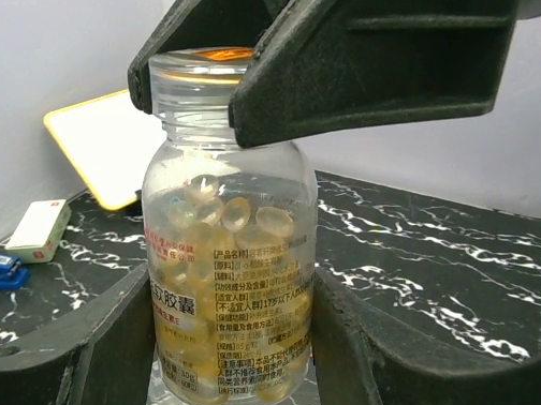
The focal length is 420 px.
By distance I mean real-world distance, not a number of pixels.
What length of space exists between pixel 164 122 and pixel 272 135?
3.2 cm

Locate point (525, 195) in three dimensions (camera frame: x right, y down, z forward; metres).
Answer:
(0.400, -0.010, 0.689)

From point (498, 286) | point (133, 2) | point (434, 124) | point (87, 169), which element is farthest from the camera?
point (133, 2)

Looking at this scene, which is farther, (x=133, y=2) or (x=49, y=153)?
(x=133, y=2)

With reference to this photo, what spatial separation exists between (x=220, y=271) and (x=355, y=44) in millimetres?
64

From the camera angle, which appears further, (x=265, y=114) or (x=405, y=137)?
(x=405, y=137)

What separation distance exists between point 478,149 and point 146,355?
2.248 feet

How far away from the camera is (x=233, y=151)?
0.345 ft

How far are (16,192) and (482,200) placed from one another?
771mm

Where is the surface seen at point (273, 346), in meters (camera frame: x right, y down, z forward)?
(0.001, 0.040, 0.116)

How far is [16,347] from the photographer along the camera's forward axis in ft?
0.241

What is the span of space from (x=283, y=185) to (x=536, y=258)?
582 millimetres

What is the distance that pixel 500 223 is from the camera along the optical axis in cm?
63.8

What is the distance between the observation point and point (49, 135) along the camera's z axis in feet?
2.282

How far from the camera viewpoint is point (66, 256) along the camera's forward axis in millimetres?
585

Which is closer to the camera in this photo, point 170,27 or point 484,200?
point 170,27

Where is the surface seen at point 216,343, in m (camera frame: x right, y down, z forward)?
(-0.015, 0.038, 0.112)

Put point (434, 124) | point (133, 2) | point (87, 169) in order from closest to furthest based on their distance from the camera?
point (87, 169)
point (434, 124)
point (133, 2)

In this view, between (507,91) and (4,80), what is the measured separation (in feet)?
2.420

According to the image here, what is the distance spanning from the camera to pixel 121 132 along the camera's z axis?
0.716 m

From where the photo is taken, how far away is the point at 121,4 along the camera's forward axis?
0.757m

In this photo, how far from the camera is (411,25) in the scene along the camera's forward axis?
107 mm

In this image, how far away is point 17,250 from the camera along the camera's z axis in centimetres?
55.3
